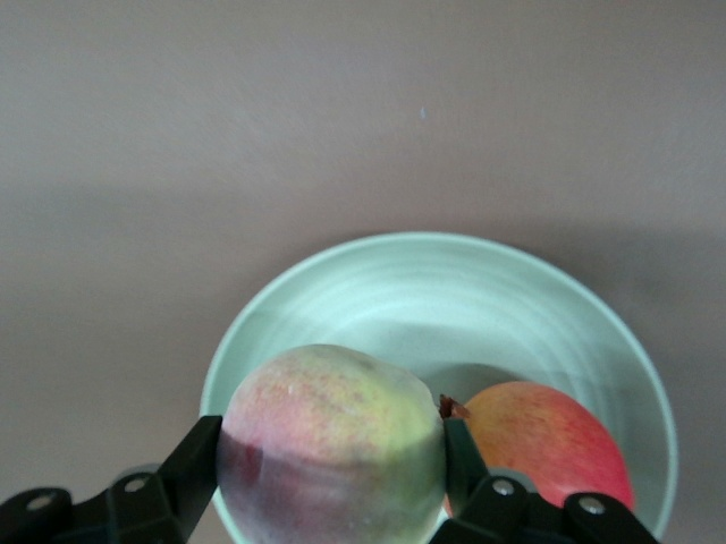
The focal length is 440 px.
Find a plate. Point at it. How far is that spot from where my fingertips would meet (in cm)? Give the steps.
Where the fingertips would meet: at (336, 433), depth ≈ 16.4 cm
Plate: at (470, 312), depth ≈ 21.6 cm
Ahead = object depth - fingertip depth = 21.6 - 16.4 = 5.2 cm
Right of the fingertips ≈ 6.2 cm
Down from the fingertips ≈ -4.1 cm
Total distance = √(ahead² + right² + down²) = √(5.2² + 6.2² + (-4.1)²) = 9.1 cm
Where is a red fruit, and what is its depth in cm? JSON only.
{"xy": [530, 430], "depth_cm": 18.1}
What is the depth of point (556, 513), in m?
0.105
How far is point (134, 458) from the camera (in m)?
0.273
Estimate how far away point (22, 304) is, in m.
0.263
